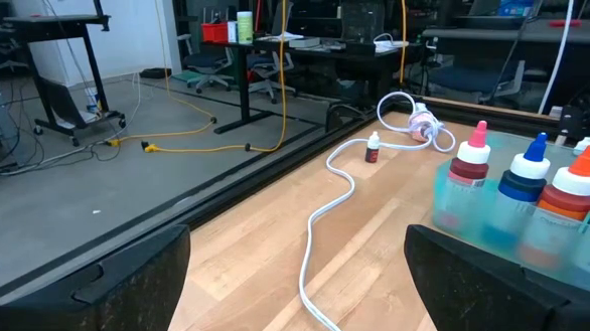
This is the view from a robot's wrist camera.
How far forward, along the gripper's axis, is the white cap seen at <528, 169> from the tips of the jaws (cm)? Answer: 19.0 cm.
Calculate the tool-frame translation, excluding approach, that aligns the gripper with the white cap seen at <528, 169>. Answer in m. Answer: 0.228 m right, then 0.033 m down.
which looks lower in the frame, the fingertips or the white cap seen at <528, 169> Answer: The fingertips.
